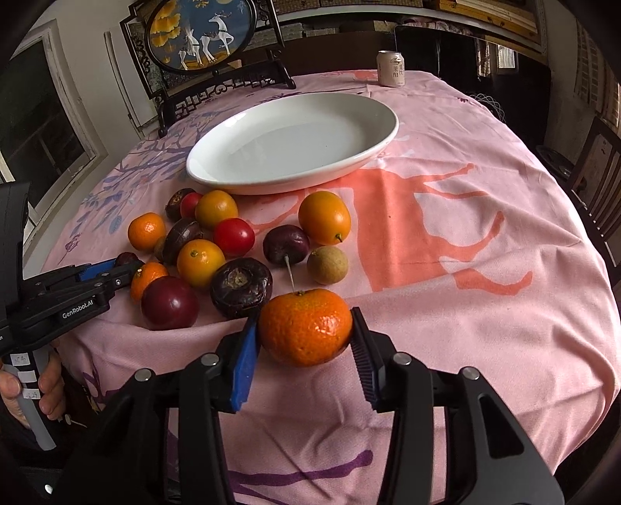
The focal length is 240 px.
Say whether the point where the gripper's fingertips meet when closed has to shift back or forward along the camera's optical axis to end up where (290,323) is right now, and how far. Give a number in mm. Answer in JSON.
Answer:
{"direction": "back", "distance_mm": 32}

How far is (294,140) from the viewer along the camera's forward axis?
0.276 m

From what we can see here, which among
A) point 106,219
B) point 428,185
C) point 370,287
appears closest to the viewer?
point 370,287

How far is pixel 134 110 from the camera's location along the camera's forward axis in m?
1.018

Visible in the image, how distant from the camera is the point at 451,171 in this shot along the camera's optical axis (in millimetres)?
198

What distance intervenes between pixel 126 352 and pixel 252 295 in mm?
96

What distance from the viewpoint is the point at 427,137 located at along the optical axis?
0.244m

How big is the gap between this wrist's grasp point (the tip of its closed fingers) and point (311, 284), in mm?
29

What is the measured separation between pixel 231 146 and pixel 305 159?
127 millimetres

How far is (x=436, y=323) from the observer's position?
4.56 inches

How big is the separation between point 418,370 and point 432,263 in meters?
0.097

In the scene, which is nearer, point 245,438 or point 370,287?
point 245,438

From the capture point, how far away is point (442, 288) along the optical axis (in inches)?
4.76

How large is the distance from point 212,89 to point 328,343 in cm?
71.0

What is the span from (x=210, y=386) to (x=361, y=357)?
0.058 meters

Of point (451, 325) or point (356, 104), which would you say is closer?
point (451, 325)

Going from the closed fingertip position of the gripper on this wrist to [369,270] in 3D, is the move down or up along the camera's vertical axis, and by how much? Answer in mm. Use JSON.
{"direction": "up", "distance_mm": 25}

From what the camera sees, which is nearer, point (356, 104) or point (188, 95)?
point (356, 104)

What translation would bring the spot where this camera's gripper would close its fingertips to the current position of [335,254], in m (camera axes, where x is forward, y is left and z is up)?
(0.012, -0.016, 0.036)

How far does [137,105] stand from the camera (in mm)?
1020

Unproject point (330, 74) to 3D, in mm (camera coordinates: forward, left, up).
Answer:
(573, -70, 541)

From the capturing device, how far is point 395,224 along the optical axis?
17.1 centimetres

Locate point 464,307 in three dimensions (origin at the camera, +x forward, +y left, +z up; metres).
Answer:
(0.117, -0.092, -0.032)

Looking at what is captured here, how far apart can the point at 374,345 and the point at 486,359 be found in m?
0.077

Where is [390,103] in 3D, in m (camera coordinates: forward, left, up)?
(0.334, -0.143, 0.259)

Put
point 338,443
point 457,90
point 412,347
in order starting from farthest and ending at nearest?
1. point 457,90
2. point 412,347
3. point 338,443

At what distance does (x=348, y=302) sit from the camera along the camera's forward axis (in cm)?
13.7
